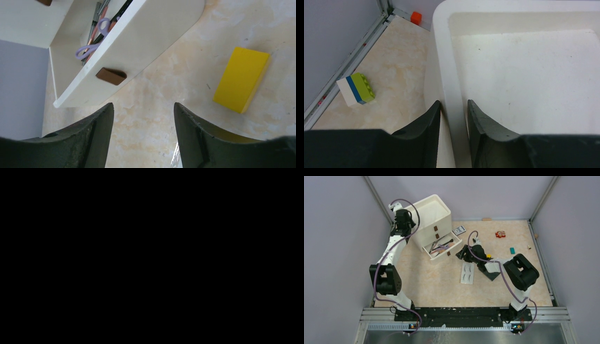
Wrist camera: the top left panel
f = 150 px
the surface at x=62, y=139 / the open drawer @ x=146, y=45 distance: 14.0 cm
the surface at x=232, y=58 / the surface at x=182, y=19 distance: 6.9 cm
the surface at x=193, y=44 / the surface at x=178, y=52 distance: 2.1 cm
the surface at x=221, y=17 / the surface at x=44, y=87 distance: 66.4 cm
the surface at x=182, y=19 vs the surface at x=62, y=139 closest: the surface at x=62, y=139
